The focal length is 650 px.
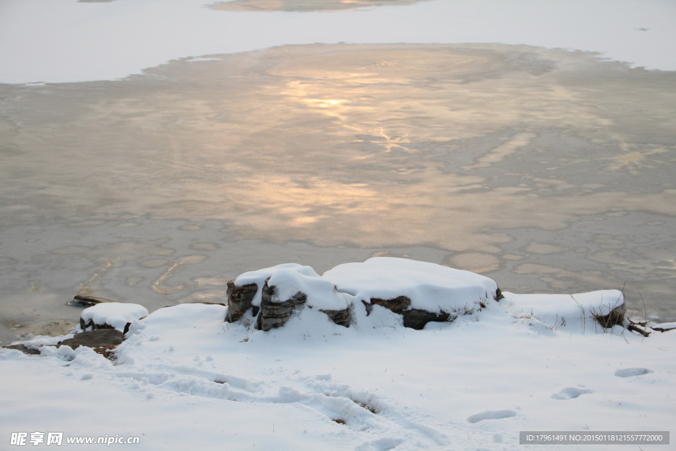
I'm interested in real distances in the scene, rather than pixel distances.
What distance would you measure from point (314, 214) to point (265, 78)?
12.8m

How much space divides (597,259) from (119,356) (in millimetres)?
5505

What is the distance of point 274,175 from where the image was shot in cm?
1120

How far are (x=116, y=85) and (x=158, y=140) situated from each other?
766 centimetres

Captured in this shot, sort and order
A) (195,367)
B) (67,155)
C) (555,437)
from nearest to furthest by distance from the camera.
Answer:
(555,437)
(195,367)
(67,155)

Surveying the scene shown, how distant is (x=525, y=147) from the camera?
12.7 meters

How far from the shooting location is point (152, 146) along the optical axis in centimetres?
1312

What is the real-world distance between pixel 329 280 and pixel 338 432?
6.81 feet

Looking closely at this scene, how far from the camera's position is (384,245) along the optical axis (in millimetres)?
8250

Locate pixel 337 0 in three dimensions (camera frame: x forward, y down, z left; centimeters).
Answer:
(5022, -1739, 3)

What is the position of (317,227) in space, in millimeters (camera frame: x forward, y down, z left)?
(8875, 27, 276)

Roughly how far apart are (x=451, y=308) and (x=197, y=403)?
2.41 metres

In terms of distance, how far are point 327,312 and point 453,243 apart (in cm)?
337

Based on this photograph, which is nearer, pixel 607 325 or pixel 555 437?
pixel 555 437

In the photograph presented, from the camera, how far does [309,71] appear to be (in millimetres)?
22281

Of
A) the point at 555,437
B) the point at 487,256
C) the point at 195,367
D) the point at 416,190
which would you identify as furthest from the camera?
the point at 416,190

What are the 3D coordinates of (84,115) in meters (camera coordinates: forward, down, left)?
(16.00, -2.72, 6.25)

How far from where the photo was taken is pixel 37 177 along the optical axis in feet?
36.7

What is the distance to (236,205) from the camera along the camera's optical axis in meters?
9.80

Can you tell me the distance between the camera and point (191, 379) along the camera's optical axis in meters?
4.51

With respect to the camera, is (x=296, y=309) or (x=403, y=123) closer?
(x=296, y=309)

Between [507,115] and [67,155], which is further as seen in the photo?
[507,115]

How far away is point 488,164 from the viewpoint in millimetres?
11672
